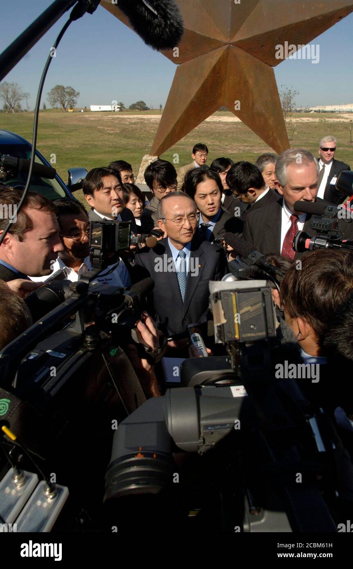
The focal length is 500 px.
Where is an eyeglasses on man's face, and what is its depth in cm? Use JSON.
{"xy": [184, 220], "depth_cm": 190.3}
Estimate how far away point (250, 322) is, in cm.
88.2
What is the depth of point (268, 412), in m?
0.887
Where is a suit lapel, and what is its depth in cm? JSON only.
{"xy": [193, 275], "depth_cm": 190.7}
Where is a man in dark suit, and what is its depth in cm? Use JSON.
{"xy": [180, 267], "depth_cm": 193.2}
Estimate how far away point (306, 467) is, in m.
0.843
